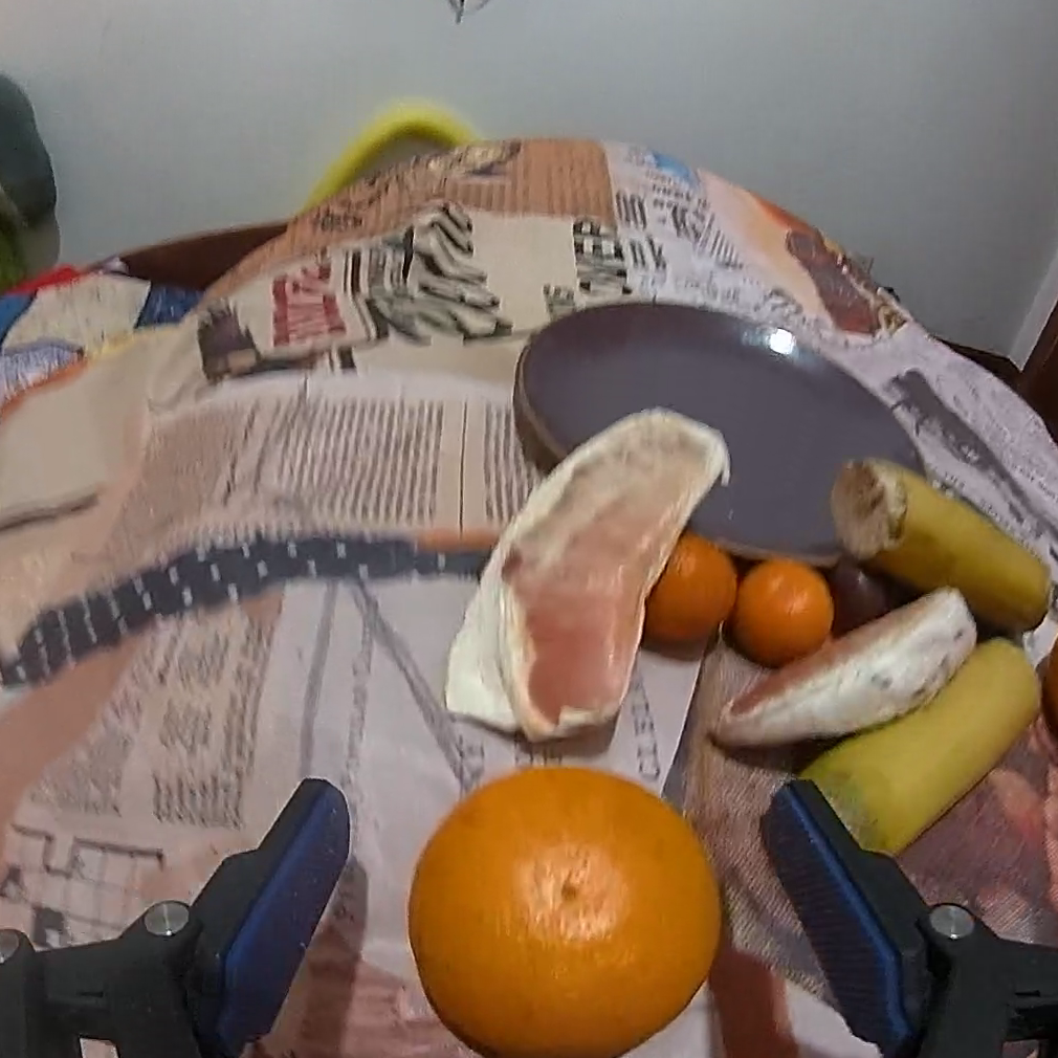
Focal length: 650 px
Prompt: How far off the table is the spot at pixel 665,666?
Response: It's 0.000 m up.

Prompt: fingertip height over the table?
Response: I'd estimate 0.028 m.

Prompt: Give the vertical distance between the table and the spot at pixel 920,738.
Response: Its height is 0.028 m.

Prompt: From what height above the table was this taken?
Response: It's 0.150 m up.

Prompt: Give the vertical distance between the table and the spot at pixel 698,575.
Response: Its height is 0.020 m.

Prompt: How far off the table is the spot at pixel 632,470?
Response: It's 0.032 m up.

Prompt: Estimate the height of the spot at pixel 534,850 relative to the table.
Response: Its height is 0.040 m.

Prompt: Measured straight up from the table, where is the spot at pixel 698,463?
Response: It's 0.039 m up.

